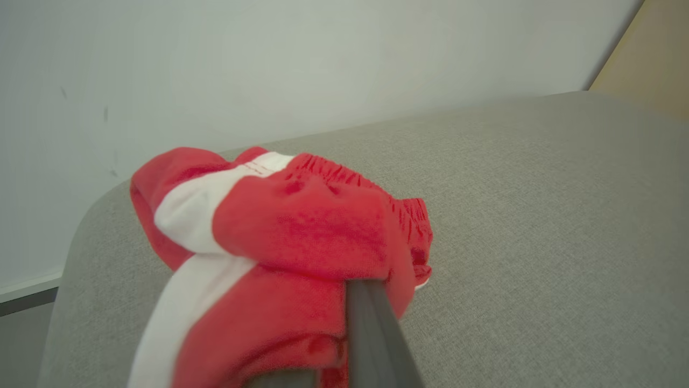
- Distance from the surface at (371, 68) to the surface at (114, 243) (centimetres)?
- 43.8 centimetres.
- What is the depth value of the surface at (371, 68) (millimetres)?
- 462 millimetres.
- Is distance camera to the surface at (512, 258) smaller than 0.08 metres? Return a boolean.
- False
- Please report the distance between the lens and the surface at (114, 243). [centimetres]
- 17.2 centimetres.
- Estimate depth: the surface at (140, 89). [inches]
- 13.4 inches.
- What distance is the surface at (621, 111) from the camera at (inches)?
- 14.5 inches.
